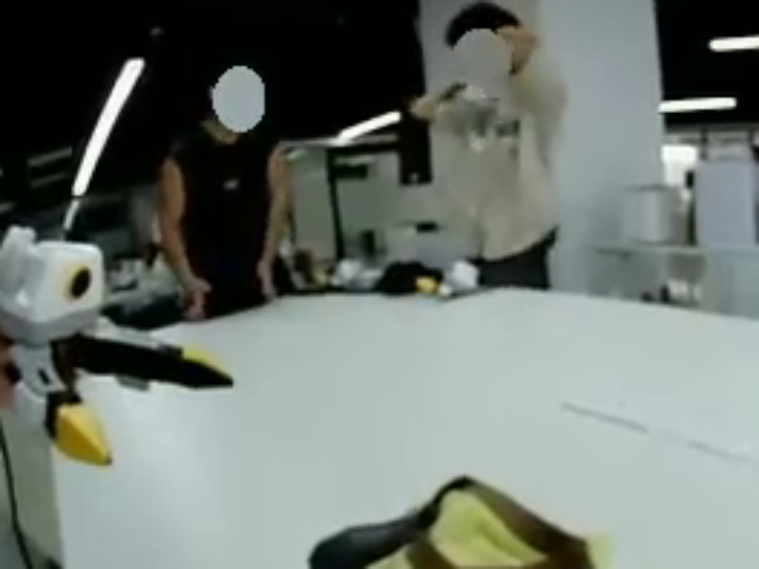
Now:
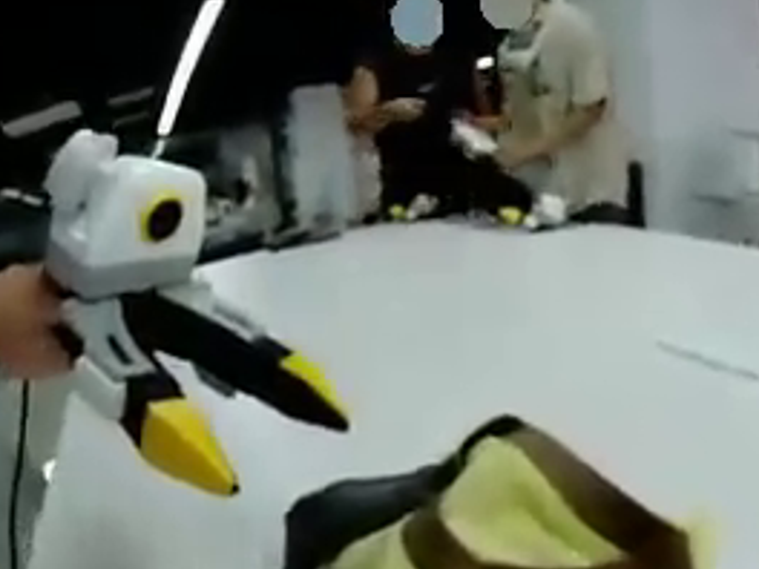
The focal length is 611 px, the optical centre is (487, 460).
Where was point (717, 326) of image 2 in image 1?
[613, 384]
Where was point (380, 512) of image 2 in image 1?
[383, 547]
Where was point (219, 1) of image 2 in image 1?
[140, 63]
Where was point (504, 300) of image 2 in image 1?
[432, 370]
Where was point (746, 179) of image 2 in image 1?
[644, 231]
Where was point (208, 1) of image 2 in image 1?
[129, 63]
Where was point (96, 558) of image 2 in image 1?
out of view
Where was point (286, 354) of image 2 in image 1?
moved
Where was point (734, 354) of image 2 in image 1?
[627, 409]
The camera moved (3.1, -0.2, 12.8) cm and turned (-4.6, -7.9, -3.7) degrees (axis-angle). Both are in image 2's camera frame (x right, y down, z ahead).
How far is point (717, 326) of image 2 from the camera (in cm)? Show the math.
Same point in image 1: (613, 384)
Lens distortion: too large to triangulate
Estimated depth ~ 60.4 cm
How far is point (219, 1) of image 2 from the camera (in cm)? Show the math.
Same point in image 1: (140, 63)
Lens distortion: too large to triangulate
Estimated depth ~ 327.6 cm
